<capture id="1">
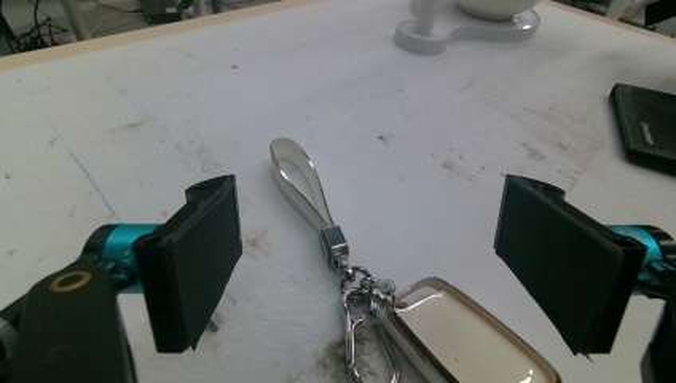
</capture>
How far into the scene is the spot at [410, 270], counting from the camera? 7.1 in
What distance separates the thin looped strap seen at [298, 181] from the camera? 8.3 in
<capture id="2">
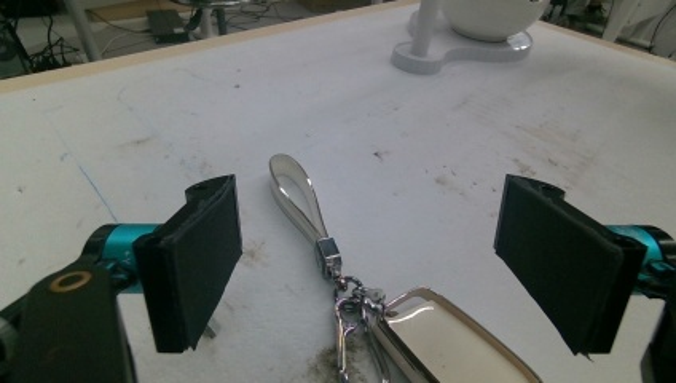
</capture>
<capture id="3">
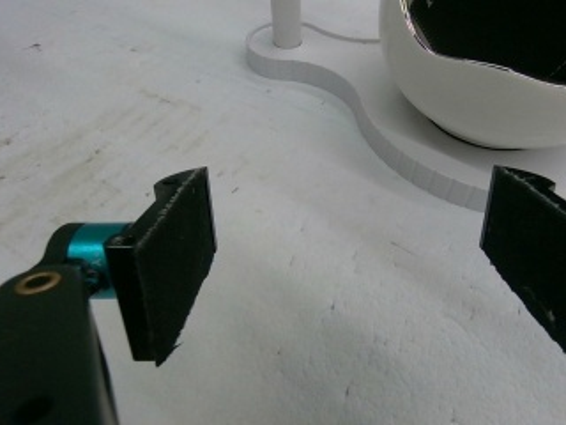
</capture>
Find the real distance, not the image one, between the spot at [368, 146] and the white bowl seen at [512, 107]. 3.3 in
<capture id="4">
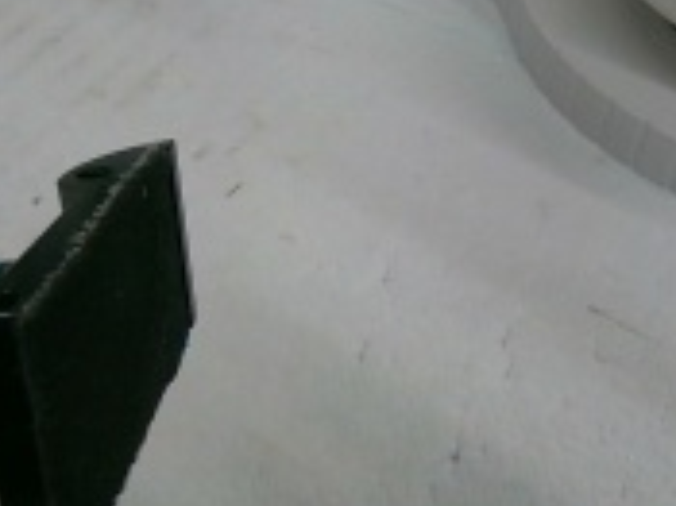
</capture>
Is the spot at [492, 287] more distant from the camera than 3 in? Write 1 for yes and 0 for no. 1
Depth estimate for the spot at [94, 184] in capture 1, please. 7.9 in
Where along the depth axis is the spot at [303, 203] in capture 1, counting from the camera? 7.7 in
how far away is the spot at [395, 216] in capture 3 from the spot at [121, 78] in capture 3 8.2 in
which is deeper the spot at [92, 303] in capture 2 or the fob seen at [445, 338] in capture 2 the fob seen at [445, 338] in capture 2
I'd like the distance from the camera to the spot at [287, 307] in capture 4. 6.9 in
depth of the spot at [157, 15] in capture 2 80.1 in
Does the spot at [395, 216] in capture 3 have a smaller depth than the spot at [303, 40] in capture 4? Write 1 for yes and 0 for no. 1
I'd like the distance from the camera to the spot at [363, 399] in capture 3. 5.3 in
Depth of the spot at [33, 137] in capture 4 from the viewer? 8.2 in
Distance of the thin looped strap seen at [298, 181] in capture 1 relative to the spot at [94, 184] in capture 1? 4.7 in
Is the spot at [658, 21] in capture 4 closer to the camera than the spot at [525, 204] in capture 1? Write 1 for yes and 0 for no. 0
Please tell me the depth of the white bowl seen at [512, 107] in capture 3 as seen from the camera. 5.7 in
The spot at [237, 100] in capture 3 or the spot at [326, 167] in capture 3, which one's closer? the spot at [326, 167] in capture 3
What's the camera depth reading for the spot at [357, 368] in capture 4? 6.5 in
